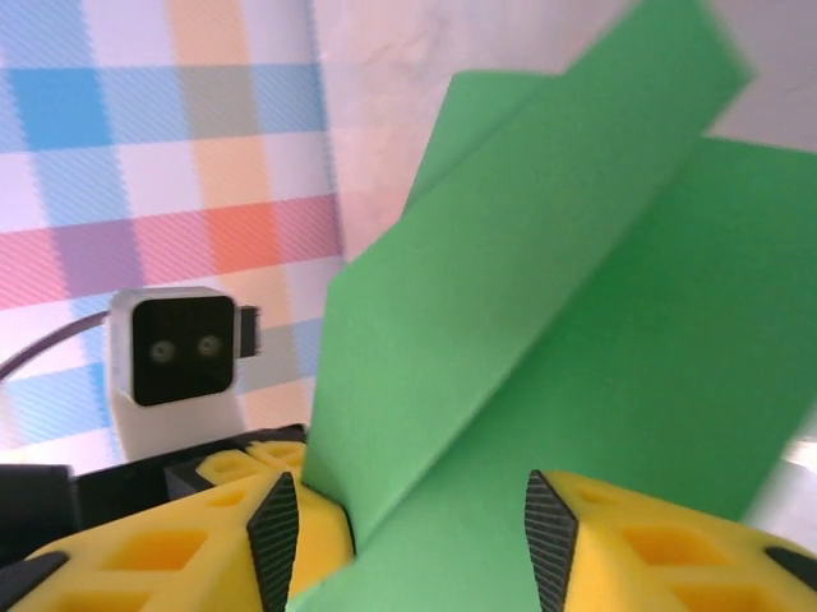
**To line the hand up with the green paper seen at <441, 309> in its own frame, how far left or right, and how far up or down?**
Right: 0.7 cm, up: 2.3 cm

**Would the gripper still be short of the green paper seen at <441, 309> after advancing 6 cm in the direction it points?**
No

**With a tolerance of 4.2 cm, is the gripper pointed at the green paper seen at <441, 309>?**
Yes

